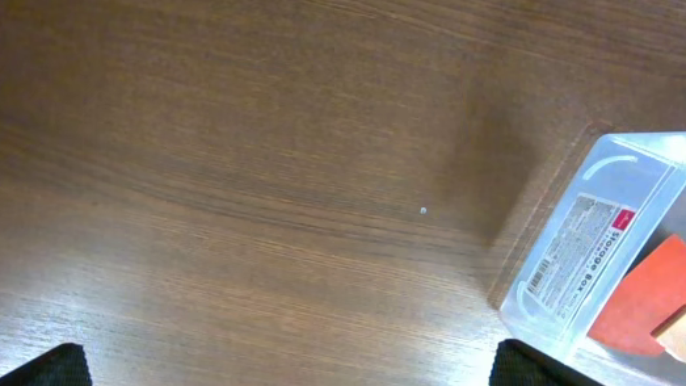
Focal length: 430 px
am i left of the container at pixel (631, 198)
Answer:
Yes.
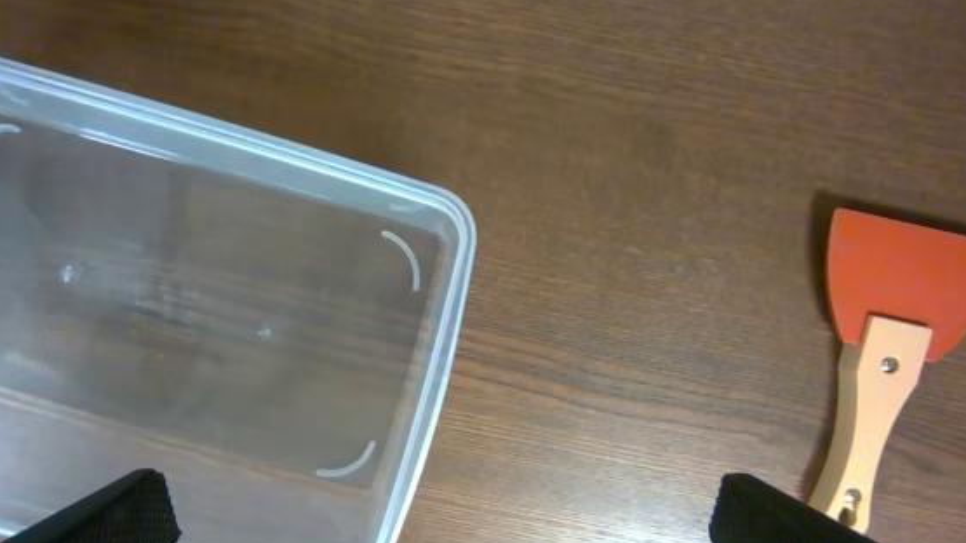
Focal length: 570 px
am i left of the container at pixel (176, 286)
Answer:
No.
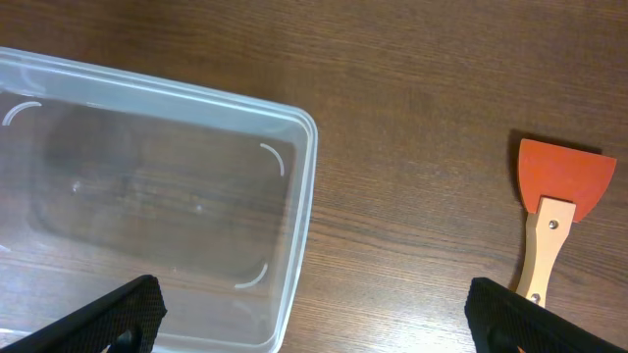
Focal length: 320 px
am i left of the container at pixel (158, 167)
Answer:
No.
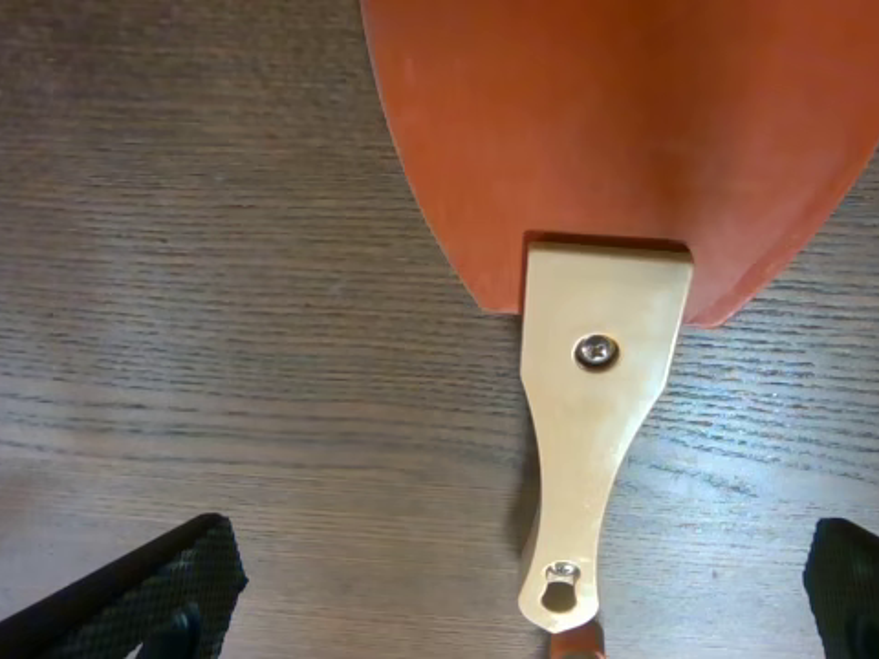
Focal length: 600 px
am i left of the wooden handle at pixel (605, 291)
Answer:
Yes.
